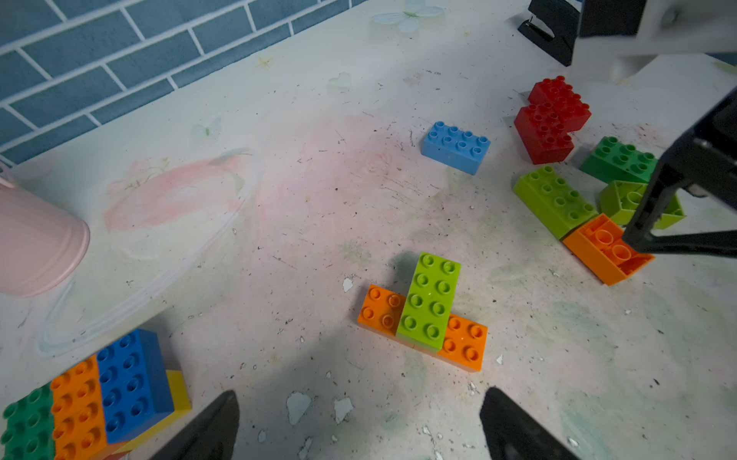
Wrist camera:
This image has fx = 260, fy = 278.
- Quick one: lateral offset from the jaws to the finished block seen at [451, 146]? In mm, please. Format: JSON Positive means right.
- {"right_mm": 96}
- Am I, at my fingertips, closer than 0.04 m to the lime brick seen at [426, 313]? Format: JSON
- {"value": false}
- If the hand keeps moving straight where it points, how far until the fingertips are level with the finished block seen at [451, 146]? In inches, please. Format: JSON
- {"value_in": 8.8}
